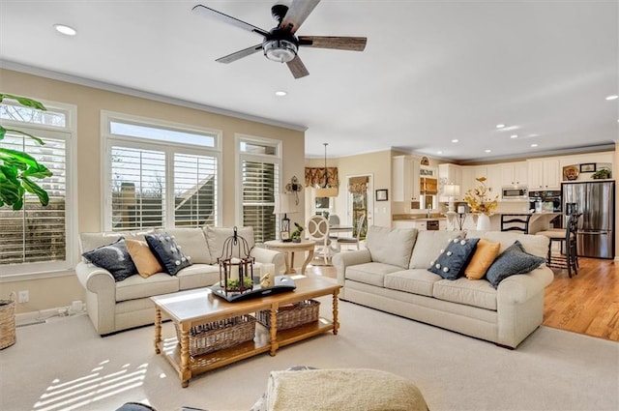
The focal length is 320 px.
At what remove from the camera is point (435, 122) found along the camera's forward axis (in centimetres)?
570

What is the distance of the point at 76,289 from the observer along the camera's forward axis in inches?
147

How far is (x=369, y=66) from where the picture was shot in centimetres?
344

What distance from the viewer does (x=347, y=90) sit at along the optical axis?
417 centimetres

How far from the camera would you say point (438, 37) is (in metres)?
2.82

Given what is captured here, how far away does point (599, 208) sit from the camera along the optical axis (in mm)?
7090

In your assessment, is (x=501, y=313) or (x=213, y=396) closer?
(x=213, y=396)

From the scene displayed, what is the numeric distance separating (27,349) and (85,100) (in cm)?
273

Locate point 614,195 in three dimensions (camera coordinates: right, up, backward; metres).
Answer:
(6.68, 0.21, -6.97)

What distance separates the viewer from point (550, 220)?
23.5ft

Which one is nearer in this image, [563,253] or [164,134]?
[164,134]

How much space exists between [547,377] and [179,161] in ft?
15.2

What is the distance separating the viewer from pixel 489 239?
3.46 m

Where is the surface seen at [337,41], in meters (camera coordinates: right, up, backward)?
(0.20, 1.19, -2.31)

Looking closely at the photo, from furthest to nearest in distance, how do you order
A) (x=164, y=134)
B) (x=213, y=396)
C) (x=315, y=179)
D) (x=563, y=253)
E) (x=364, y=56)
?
(x=315, y=179) → (x=563, y=253) → (x=164, y=134) → (x=364, y=56) → (x=213, y=396)

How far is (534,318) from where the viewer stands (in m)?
3.04

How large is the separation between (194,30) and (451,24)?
215 centimetres

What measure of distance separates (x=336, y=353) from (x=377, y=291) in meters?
1.22

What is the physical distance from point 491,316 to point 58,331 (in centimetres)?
409

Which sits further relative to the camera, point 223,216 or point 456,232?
point 223,216

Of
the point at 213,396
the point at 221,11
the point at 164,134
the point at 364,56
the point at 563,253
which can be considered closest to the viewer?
the point at 213,396

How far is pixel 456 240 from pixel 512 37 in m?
1.99

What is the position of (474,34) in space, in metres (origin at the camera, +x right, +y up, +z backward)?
(1.44, 1.49, -2.78)
